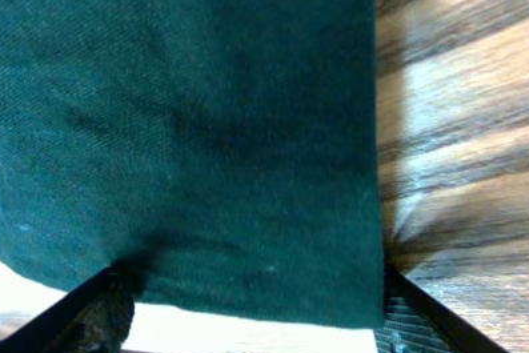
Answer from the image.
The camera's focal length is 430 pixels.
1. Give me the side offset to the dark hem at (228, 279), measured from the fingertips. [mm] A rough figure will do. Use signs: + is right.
-5
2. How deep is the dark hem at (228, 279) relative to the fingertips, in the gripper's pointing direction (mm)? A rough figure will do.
7
